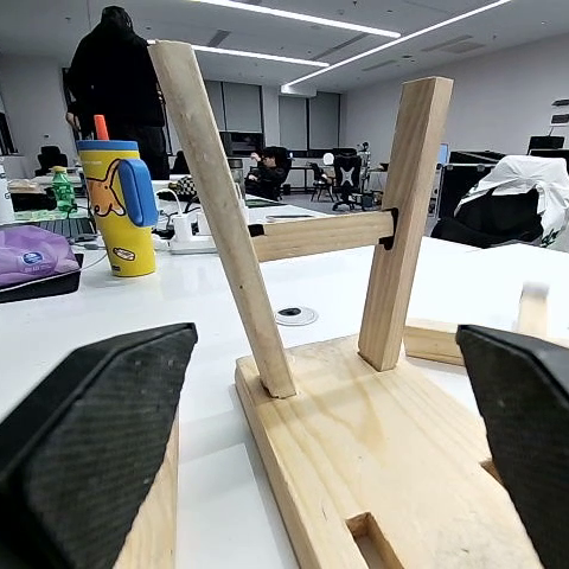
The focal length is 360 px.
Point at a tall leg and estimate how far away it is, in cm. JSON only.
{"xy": [426, 97], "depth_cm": 23.3}
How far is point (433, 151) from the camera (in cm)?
24.4
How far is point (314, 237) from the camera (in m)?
0.24
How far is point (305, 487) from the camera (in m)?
0.18
